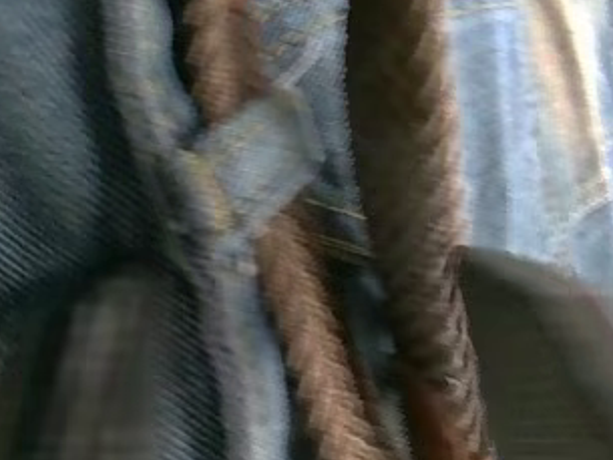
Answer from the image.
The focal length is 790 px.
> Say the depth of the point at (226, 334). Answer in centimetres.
10.0
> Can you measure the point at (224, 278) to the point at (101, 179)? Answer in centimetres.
2.0
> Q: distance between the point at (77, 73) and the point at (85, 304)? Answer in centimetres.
3.2
